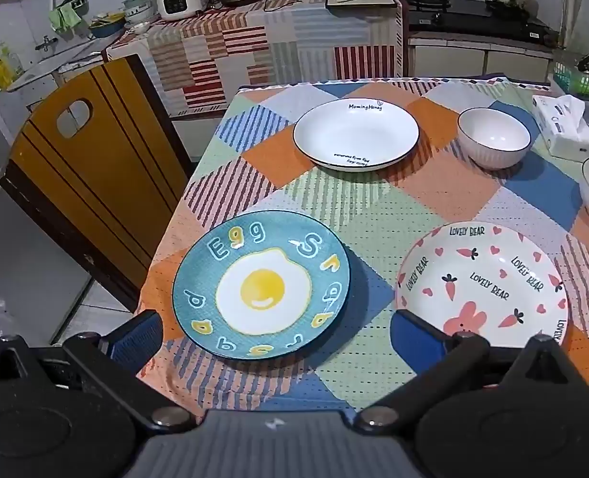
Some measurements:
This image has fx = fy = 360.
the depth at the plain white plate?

About 57.6 cm.

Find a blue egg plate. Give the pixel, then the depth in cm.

(x=262, y=286), 40.5 cm

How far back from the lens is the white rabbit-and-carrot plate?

About 35.7 cm.

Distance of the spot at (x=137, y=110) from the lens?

About 66.0 cm.

